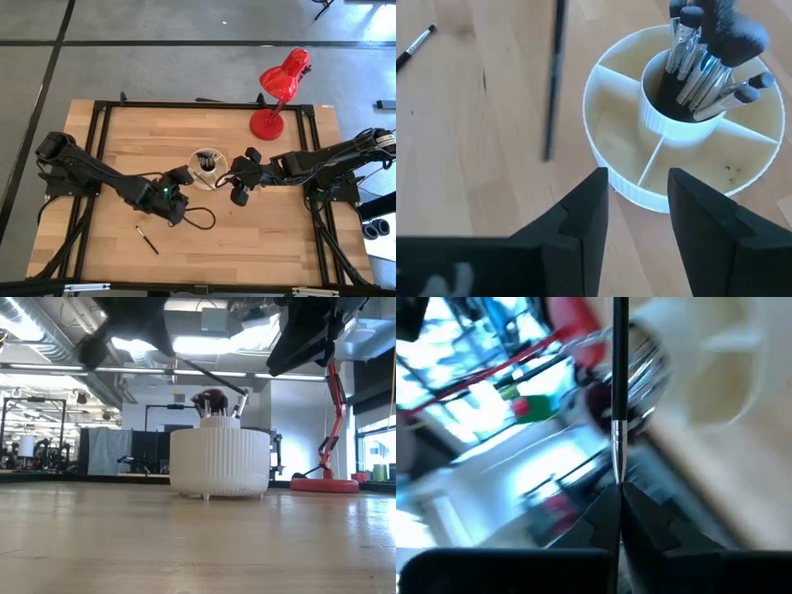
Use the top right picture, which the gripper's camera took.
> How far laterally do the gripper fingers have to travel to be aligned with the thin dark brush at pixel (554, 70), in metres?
left by 0.084 m
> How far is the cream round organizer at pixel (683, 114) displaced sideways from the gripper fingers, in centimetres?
right by 4.4 cm
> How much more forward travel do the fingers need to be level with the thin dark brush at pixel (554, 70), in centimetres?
approx. 28.1 cm
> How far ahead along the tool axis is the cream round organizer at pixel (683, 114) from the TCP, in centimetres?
approx. 11.1 cm
